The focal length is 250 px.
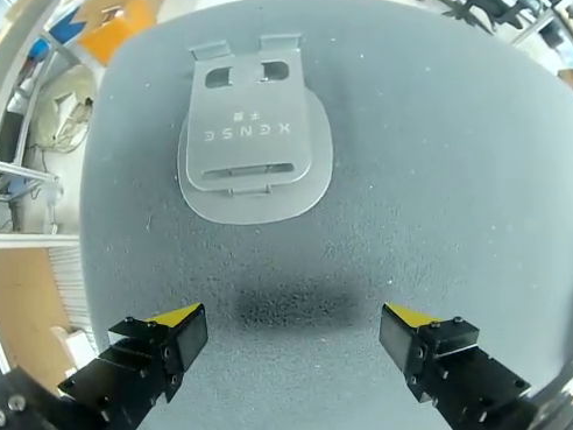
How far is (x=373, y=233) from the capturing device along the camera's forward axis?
0.414 ft

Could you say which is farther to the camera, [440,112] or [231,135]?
[440,112]

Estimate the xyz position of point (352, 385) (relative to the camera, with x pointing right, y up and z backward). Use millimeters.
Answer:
(39, -102, -118)

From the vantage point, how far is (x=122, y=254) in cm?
12.7

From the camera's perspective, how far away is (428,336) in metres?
0.063

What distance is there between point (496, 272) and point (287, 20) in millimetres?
237

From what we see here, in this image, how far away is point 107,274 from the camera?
0.126 m

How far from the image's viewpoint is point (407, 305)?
0.401 ft

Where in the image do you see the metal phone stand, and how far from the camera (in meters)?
(254, 145), 0.110 meters

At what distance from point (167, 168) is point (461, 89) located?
8.48 inches

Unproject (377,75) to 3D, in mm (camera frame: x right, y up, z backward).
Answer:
(59, 93, -135)

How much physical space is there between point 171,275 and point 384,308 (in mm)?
113

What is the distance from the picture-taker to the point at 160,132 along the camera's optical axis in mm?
132

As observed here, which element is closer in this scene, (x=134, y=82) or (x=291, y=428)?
(x=291, y=428)

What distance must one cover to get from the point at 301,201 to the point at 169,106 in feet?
0.341

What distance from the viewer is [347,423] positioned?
4.54 inches

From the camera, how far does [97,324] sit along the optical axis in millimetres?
123
